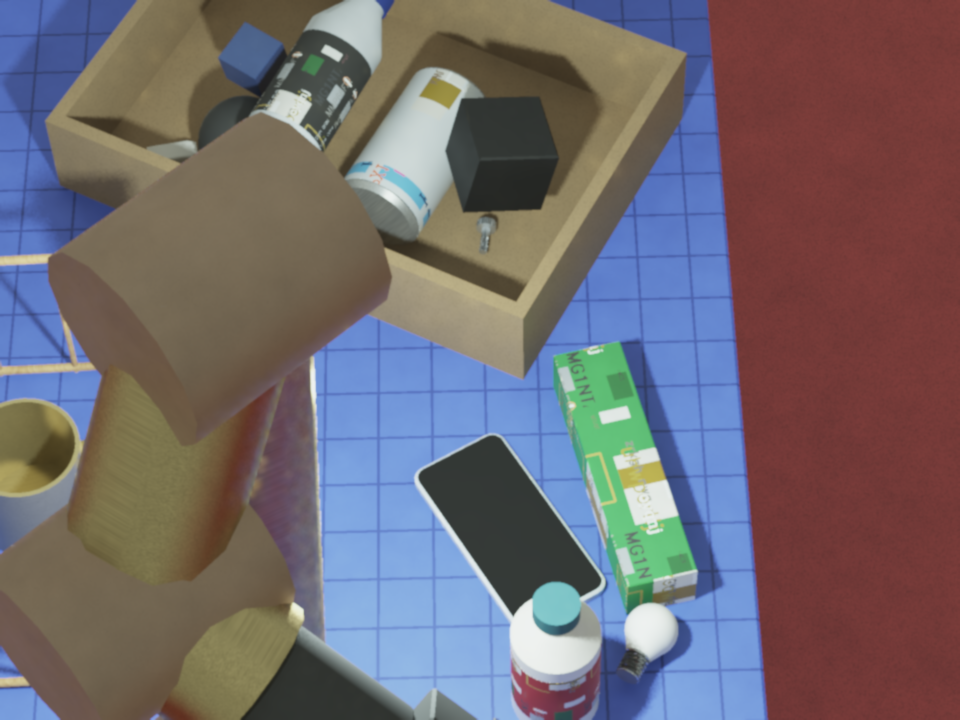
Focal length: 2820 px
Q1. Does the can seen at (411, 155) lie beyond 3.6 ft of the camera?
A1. yes

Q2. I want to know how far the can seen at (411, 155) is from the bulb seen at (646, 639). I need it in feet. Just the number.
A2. 1.3

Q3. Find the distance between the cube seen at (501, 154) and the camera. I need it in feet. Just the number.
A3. 6.3

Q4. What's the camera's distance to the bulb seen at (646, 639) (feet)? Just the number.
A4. 6.0

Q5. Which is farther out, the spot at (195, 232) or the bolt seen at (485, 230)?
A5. bolt seen at (485, 230)

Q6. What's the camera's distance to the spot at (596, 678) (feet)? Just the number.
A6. 5.8

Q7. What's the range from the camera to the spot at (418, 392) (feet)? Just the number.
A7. 6.4

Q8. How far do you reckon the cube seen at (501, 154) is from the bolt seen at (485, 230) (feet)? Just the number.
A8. 0.3

